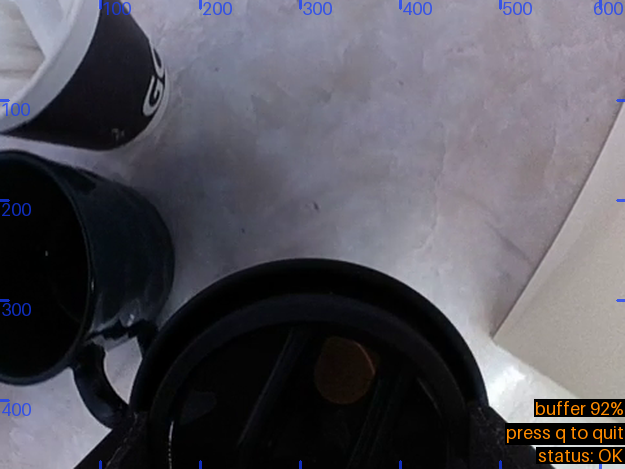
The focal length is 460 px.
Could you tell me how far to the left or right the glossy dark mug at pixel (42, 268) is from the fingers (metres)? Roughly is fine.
0.14 meters left.
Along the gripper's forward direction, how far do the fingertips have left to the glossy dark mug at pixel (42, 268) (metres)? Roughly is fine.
0.12 meters.
